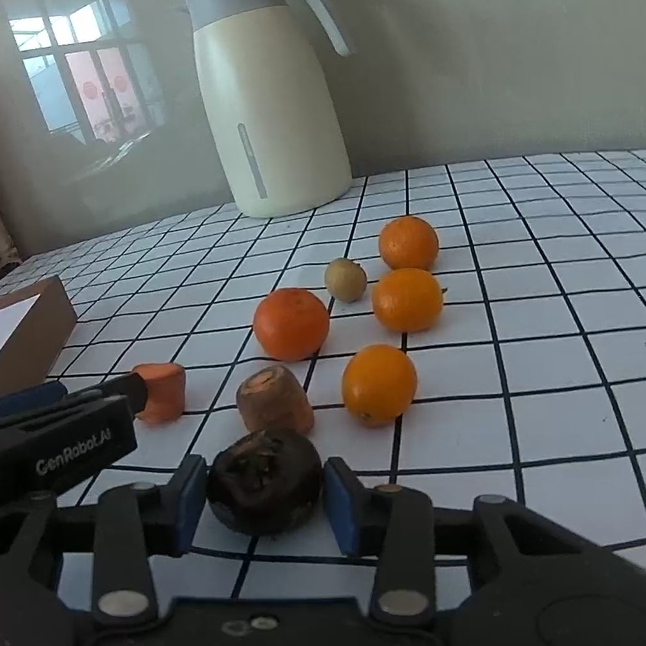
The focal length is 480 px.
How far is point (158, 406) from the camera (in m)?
0.23
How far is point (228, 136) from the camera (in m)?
0.44
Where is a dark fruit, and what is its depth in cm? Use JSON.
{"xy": [264, 487], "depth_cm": 13.2}
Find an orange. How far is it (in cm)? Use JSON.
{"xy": [380, 378], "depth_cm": 18.4}
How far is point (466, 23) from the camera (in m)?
0.41
